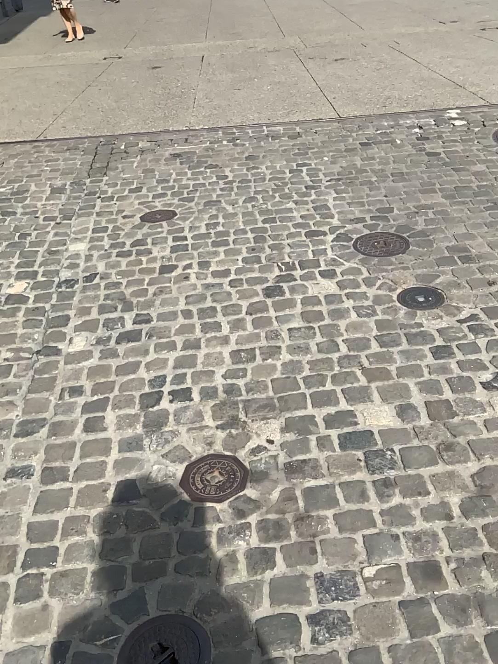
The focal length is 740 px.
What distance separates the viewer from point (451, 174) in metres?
3.97

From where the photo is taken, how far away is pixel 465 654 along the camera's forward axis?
5.32 ft

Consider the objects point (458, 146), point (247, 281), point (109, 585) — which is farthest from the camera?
point (458, 146)

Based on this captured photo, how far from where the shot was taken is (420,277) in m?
3.04

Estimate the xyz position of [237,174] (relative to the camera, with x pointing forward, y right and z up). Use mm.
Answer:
(4261, -68, 923)

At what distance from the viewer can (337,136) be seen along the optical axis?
15.4 feet

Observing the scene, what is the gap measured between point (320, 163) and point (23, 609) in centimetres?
312

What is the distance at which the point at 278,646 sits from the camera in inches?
65.9

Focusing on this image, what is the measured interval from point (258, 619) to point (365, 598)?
10.0 inches

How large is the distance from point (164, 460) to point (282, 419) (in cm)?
39

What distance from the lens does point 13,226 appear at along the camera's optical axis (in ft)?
12.4

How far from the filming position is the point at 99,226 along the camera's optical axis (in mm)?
3746

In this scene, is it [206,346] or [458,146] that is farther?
[458,146]

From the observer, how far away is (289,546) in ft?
6.28

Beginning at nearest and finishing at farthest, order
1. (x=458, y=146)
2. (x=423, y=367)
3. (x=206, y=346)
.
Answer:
(x=423, y=367), (x=206, y=346), (x=458, y=146)

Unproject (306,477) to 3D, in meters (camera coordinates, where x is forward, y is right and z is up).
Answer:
(2.12, 0.16, -0.41)

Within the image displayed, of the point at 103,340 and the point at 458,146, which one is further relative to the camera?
the point at 458,146

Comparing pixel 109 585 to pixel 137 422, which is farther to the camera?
pixel 137 422

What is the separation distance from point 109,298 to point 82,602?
151 centimetres

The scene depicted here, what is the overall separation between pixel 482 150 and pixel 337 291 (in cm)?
184

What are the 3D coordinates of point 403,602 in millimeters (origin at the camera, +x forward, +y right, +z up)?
(1739, 356, -623)

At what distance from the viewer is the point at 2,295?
3.18 m

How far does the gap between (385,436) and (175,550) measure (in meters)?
0.71
